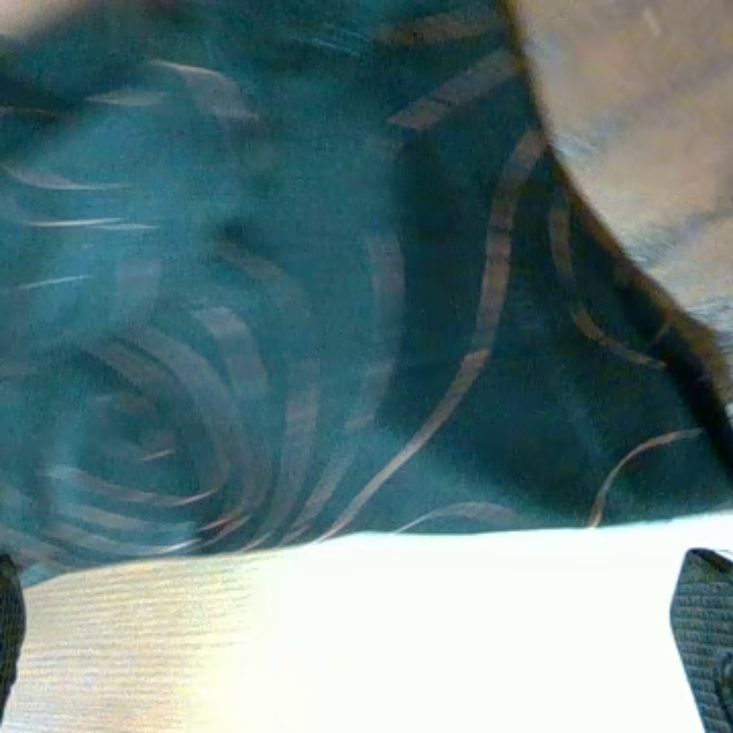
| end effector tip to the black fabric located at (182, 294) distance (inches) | 4 |
